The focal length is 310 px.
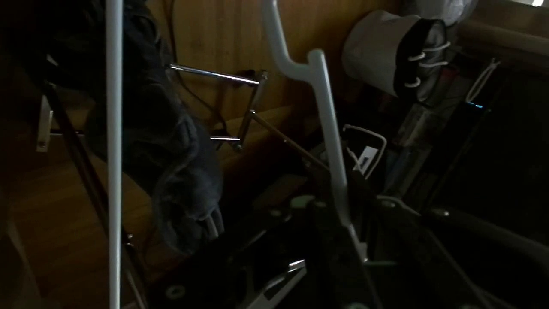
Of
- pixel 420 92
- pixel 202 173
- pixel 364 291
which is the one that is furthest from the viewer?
pixel 420 92

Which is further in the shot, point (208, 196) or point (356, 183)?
point (208, 196)

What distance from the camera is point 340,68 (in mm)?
1774

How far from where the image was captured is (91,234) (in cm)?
123.6

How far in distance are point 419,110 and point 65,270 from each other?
1.894m

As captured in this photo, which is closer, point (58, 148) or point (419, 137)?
point (58, 148)

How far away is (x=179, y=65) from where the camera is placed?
110.6 cm

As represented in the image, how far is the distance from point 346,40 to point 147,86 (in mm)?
1470

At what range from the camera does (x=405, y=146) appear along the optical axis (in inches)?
73.23

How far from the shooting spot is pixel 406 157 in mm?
1879

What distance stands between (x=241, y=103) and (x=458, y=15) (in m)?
1.282

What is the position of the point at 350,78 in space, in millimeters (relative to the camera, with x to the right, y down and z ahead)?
(439, -463, 1876)

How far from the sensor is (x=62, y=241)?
1172 millimetres

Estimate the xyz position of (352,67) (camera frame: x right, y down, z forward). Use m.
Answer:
(0.420, -0.492, 1.751)

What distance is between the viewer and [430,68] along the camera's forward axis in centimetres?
155.2

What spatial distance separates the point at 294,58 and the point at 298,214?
1461mm

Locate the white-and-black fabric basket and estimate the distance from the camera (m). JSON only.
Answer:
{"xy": [381, 53], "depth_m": 1.567}

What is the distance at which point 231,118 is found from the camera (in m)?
1.422
